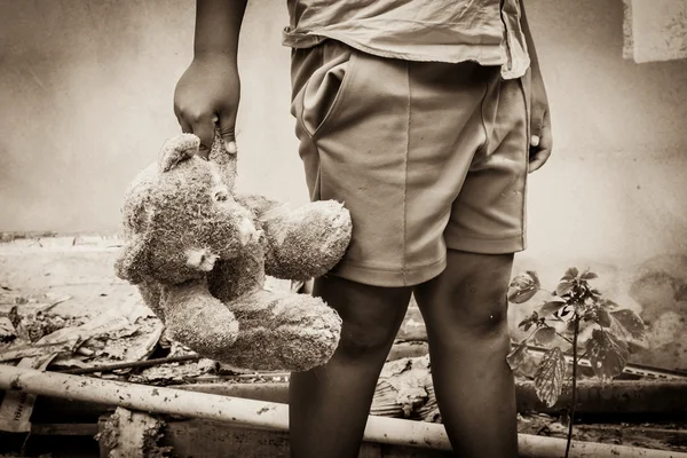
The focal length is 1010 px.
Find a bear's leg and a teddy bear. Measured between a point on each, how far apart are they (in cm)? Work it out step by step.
Bear's leg: pixel (282, 332), depth ≈ 115.0 cm
Teddy bear: pixel (230, 260), depth ≈ 116.6 cm
Difference across the image ≈ 10.1 cm
Depth difference = 116.6 − 115.0 = 1.6 cm
Straight-line distance = √(difference across the image² + depth difference²) = √(10.1² + 1.6²) = 10.2 cm
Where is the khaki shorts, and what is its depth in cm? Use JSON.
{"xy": [412, 157], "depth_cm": 123.2}
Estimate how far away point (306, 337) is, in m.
1.149
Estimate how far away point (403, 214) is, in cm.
123.3
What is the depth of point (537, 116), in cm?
146.0
